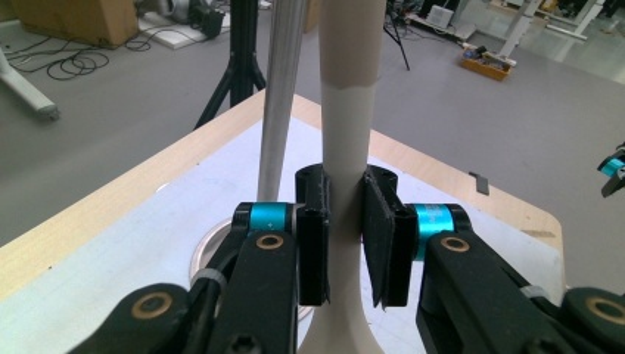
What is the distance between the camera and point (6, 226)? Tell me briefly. 99.3 centimetres from the camera.
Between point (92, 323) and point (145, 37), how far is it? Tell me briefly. It's about 216.6 centimetres.
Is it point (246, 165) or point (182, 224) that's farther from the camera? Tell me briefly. I think point (246, 165).
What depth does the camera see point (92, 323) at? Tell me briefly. 29.0 centimetres.
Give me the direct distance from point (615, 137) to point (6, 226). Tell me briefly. Straight line: 332.5 centimetres.
